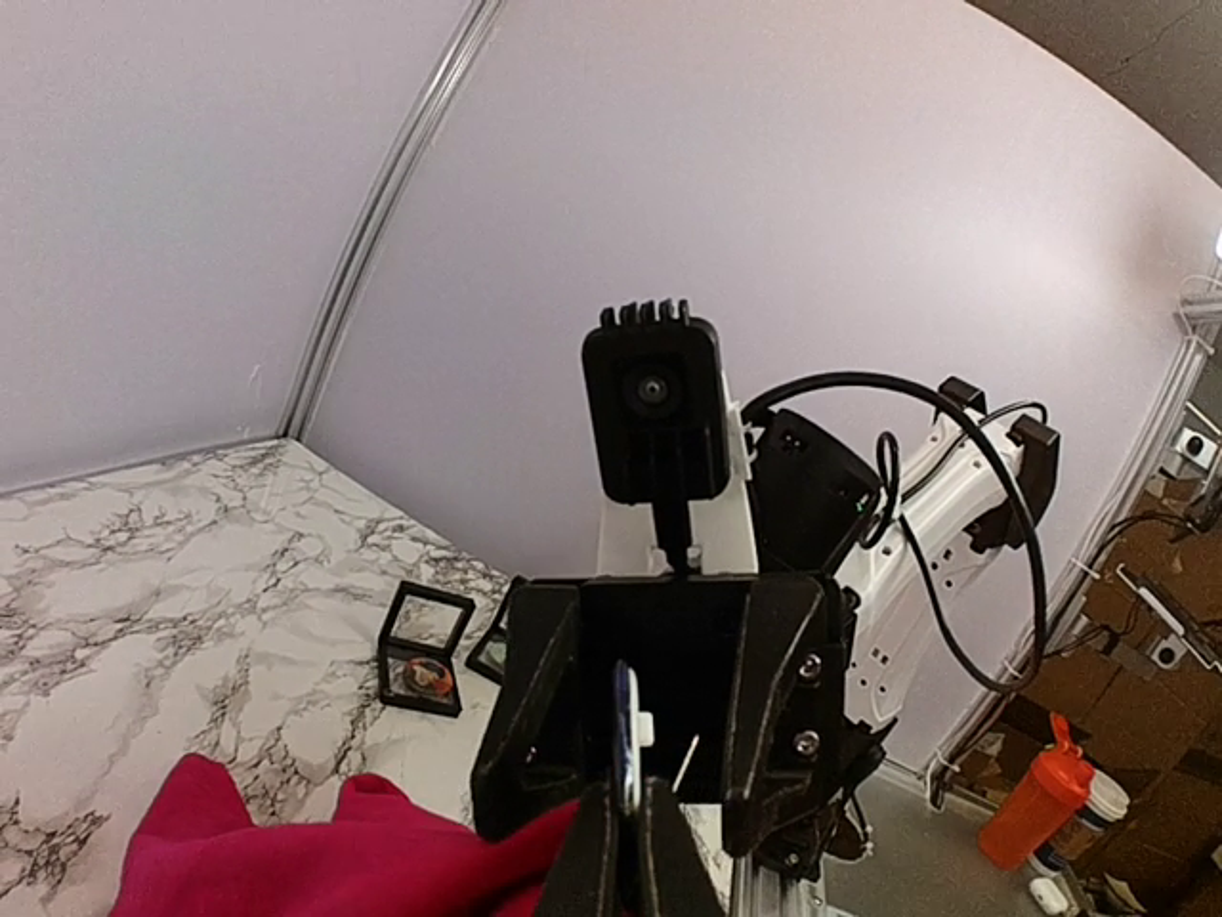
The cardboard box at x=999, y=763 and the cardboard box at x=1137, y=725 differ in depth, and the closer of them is the cardboard box at x=999, y=763.
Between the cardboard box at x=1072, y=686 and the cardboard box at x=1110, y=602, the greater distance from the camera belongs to the cardboard box at x=1072, y=686.
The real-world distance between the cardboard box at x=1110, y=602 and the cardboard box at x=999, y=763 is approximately 115.3 centimeters.
